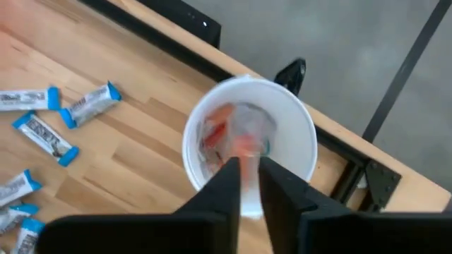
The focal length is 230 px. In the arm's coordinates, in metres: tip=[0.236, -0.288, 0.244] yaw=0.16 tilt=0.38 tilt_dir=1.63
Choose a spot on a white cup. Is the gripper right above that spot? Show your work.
White cup: pixel (242, 89)
Spot straight below the gripper: (232, 143)
Error right in the image ≈ 0.007 m
Error up in the image ≈ 0.064 m
Image right, in the arm's axes = (cos(yaw), sin(yaw)) = (cos(0.16), sin(0.16)) = (0.987, 0.159)
Image up, in the arm's axes = (-sin(yaw), cos(yaw)) = (-0.159, 0.987)
Move = error right * image right + error up * image up = 0.007 * (0.987, 0.159) + 0.064 * (-0.159, 0.987) = (-0.003, 0.064) m
Goal = tip + move = (0.236, -0.288) + (-0.003, 0.064) = (0.233, -0.224) m
Distance to move = sqrt((-0.003)^2 + 0.064^2) = 0.064 m
Lined up (within 0.02 m)? 0.064 >= 0.02, so no
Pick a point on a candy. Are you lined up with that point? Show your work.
Candy: pixel (29, 123)
Spot straight below the gripper: (232, 143)
Error right in the image ≈ -0.297 m
Error up in the image ≈ 0.027 m
Image right, in the arm's axes = (cos(yaw), sin(yaw)) = (cos(0.16), sin(0.16)) = (0.987, 0.159)
Image up, in the arm's axes = (-sin(yaw), cos(yaw)) = (-0.159, 0.987)
Move = error right * image right + error up * image up = -0.297 * (0.987, 0.159) + 0.027 * (-0.159, 0.987) = (-0.297, -0.021) m
Goal = tip + move = (0.236, -0.288) + (-0.297, -0.021) = (-0.061, -0.309) m
Distance to move = sqrt((-0.297)^2 + (-0.021)^2) = 0.298 m
Lined up (within 0.02 m)? 0.298 >= 0.02, so no
